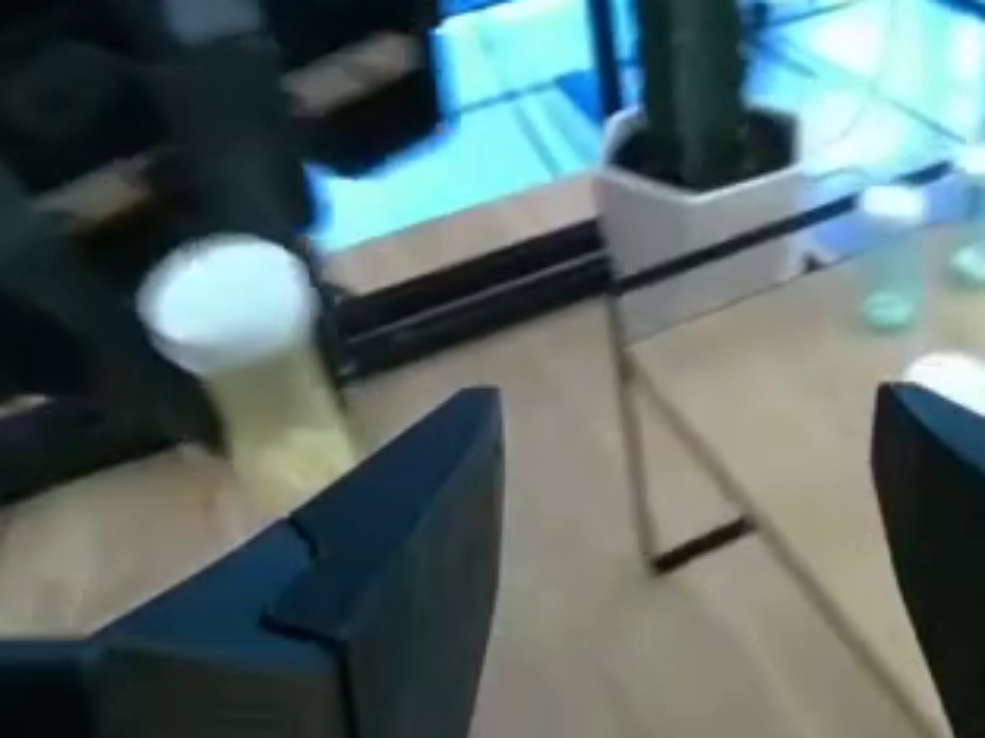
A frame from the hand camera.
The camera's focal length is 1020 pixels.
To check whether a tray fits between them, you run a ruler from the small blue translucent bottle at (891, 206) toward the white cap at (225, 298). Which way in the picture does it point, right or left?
left
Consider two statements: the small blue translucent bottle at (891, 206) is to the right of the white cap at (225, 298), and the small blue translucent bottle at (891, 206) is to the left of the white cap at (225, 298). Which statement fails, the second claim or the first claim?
the second claim
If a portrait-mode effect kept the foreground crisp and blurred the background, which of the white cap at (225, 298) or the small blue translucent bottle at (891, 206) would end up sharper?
the white cap
